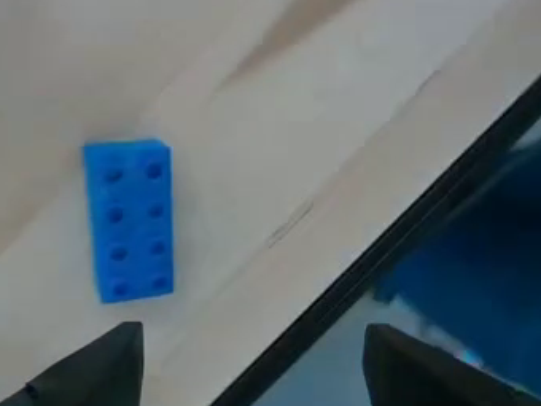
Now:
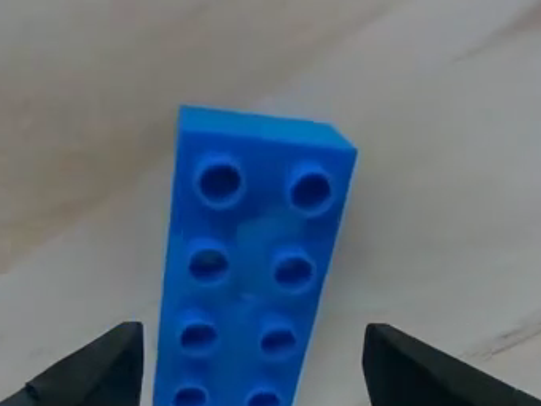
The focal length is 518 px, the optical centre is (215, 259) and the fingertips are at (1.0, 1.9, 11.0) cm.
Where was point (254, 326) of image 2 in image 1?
[144, 242]
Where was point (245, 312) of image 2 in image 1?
[138, 236]
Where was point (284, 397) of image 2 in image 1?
[168, 277]
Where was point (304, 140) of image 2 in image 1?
[143, 146]
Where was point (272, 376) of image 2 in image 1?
[160, 267]
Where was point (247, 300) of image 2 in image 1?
[138, 229]
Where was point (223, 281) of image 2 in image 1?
[123, 222]
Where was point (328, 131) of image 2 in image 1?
[156, 142]
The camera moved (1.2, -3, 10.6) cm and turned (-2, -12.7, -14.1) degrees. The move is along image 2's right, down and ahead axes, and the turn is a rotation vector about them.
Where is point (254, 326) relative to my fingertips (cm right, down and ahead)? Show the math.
In image 1: (144, 242)
Lens distortion: small
Without the rotation = (144, 242) rotated by (2, 12.7, 14.1) degrees = (267, 221)
Disparity in y = 221 - 326 = -105 px
Pixels from centre = 221 - 259 = -38 px
Depth = (focal length * move down - pixels from centre * move ahead) / disparity = (518 * (-3) - (-38) * 10.6) / (-105) = (-1554 - (-402.8)) / (-105) = -1151.2 / (-105) = 11.0 cm
Right of the camera = (x - centre x) * depth / focal length = (254 - 215) * 11.0 / 518 = 0.8 cm
Down from the camera = (y - centre y) * depth / focal length = (326 - 259) * 11.0 / 518 = 1.4 cm
From the fingertips = (right, down, depth) - fingertips = (0.8, 1.4, 11.0) - (1.0, 1.9, 11.0) = (-0.2, -0.5, 0.0) cm
Between the fingers? yes
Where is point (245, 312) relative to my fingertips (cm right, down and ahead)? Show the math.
In image 1: (138, 236)
Lens distortion: small
Without the rotation = (138, 236) rotated by (2, 12.7, 14.1) degrees = (262, 214)
Disparity in y = 214 - 312 = -98 px
Pixels from centre = 214 - 259 = -45 px
Depth = (focal length * move down - pixels from centre * move ahead) / disparity = (518 * (-3) - (-45) * 10.6) / (-98) = (-1554 - (-477)) / (-98) = -1077 / (-98) = 11.0 cm
Right of the camera = (x - centre x) * depth / focal length = (245 - 215) * 11.0 / 518 = 0.6 cm
Down from the camera = (y - centre y) * depth / focal length = (312 - 259) * 11.0 / 518 = 1.1 cm
From the fingertips = (right, down, depth) - fingertips = (0.6, 1.1, 11.0) - (1.0, 1.9, 11.0) = (-0.4, -0.8, 0.0) cm
Between the fingers? yes
